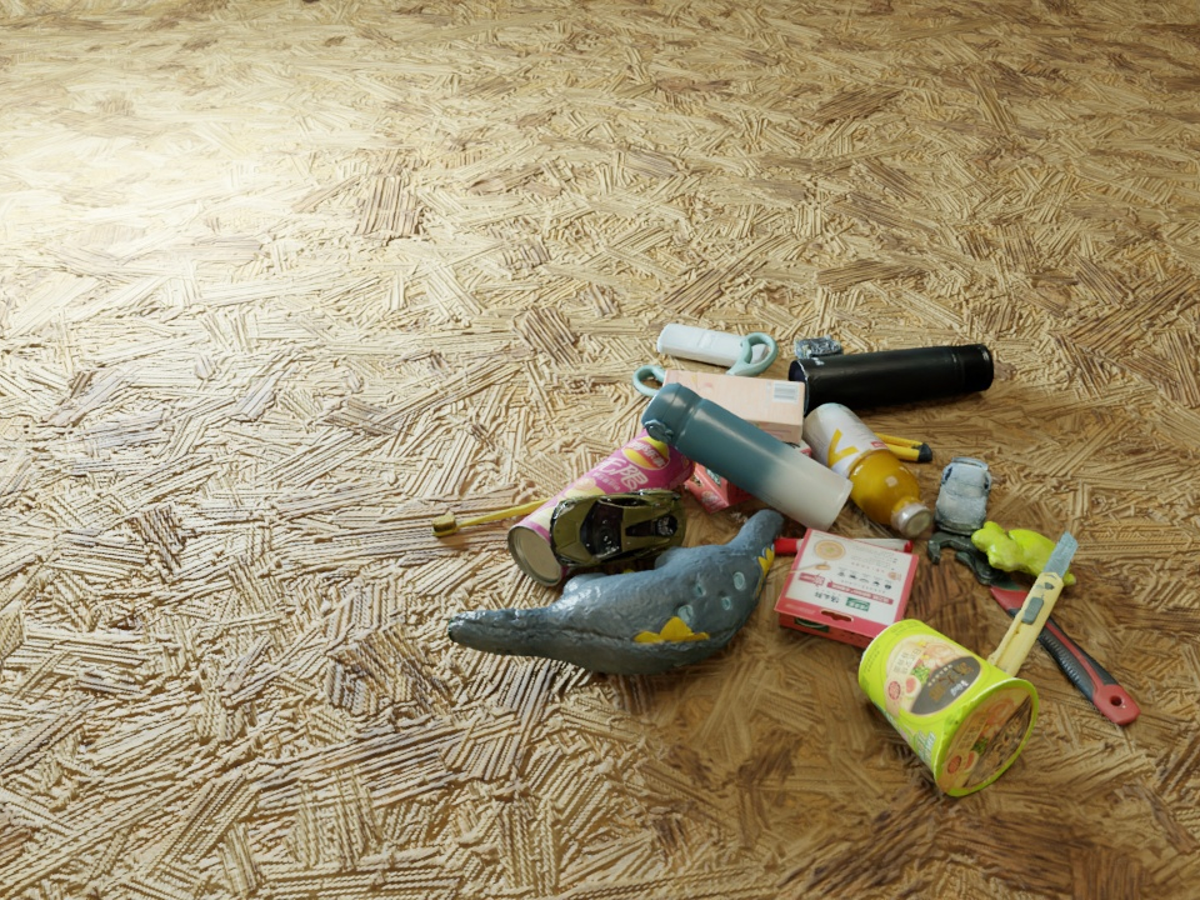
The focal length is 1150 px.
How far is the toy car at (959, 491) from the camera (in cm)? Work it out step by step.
Edges: (970, 457), (958, 534)
Physical size across the line of sight ≈ 8.2 cm
Size in pixels = √((970 - 958)² + (534 - 457)²) = 78 px
Distance from the camera = focal length × physical size / size in pixels = 1150 × 8.2 / 78 = 120.9 cm
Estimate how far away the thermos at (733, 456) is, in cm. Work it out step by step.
Edges: (651, 399), (840, 512)
Physical size across the line of sight ≈ 22.1 cm
Size in pixels = √((840 - 651)² + (512 - 399)²) = 220 px
Distance from the camera = focal length × physical size / size in pixels = 1150 × 22.1 / 220 = 115.5 cm
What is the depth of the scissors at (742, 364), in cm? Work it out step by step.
Edges: (632, 375), (778, 347)
Physical size across the line of sight ≈ 17.6 cm
Size in pixels = √((778 - 632)² + (375 - 347)²) = 149 px
Distance from the camera = focal length × physical size / size in pixels = 1150 × 17.6 / 149 = 135.8 cm
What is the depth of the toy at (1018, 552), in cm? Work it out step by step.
Edges: (971, 536), (1052, 554)
Physical size across the line of sight ≈ 8.2 cm
Size in pixels = √((1052 - 971)² + (554 - 536)²) = 83 px
Distance from the camera = focal length × physical size / size in pixels = 1150 × 8.2 / 83 = 113.6 cm
